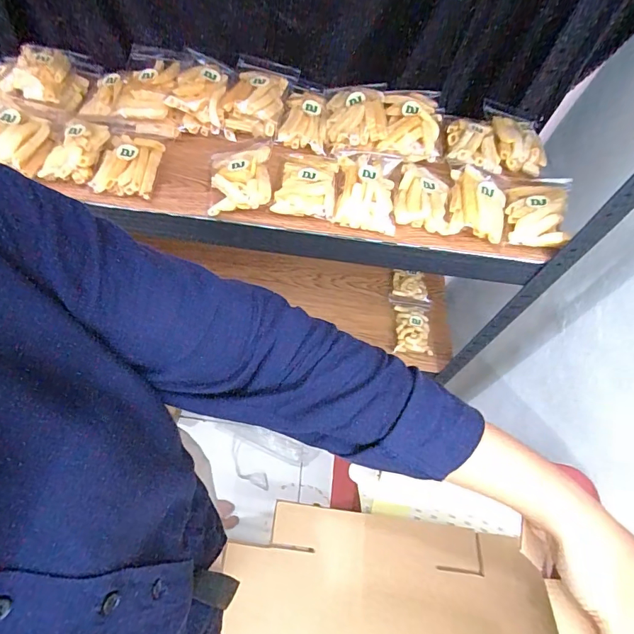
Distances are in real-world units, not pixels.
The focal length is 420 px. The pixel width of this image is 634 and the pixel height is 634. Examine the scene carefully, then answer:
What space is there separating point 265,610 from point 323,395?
361 millimetres

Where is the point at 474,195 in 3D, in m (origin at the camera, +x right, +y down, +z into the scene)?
(0.210, -0.167, 0.596)

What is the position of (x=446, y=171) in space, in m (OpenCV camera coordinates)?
(0.193, -0.222, 0.659)

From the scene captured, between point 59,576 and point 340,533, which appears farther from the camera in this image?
point 340,533

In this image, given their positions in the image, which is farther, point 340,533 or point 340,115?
point 340,115

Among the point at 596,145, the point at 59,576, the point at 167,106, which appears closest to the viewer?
the point at 59,576

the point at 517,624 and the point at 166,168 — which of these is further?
the point at 166,168

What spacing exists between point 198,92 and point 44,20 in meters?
0.309

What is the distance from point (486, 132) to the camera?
674 mm

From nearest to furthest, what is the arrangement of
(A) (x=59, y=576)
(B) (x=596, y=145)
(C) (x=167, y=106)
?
(A) (x=59, y=576) < (C) (x=167, y=106) < (B) (x=596, y=145)

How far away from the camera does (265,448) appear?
1214 mm

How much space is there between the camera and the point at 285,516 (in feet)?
1.716

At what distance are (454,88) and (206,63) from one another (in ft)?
1.347

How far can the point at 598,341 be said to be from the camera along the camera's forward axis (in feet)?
2.254

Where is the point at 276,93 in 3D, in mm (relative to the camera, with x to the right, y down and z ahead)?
(-64, -333, 620)

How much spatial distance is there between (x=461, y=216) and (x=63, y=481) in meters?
0.552

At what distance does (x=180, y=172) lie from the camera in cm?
60.1

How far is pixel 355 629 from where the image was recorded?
18.60 inches

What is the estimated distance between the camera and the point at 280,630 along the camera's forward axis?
45.9cm

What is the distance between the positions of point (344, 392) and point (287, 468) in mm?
1027

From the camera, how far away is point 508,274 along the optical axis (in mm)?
632

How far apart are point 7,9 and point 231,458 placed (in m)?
1.114

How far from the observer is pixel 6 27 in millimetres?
638
